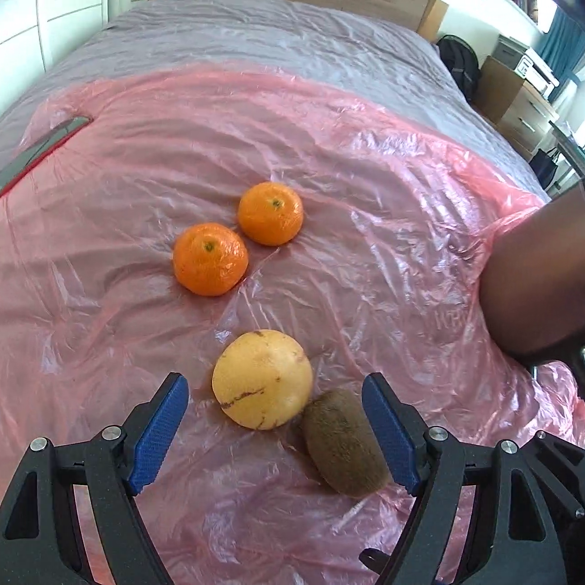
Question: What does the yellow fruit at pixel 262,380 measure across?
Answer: 5.0 centimeters.

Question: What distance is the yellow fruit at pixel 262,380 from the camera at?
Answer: 12.3 centimeters.

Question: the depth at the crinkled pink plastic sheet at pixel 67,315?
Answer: 13.9 centimeters.

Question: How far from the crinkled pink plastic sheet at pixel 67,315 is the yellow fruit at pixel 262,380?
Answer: 12.8 centimeters.

